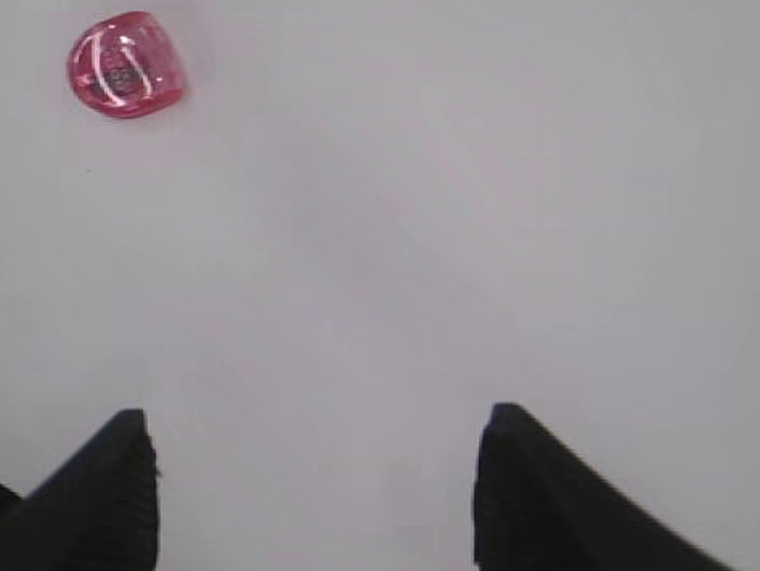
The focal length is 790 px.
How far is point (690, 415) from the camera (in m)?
0.338
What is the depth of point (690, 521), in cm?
34.2
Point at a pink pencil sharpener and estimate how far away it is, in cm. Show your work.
Pixel: (127, 73)
Opposite edges: (73, 89), (174, 48)
Span in pixels = sqrt((174 - 73)**2 + (89 - 48)**2) = 109 px
Actual span ~ 4.2 cm
Distance = focal length * actual span / span in pixels = 790 * 4.2 / 109 = 30.4 cm
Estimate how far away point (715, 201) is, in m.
0.332
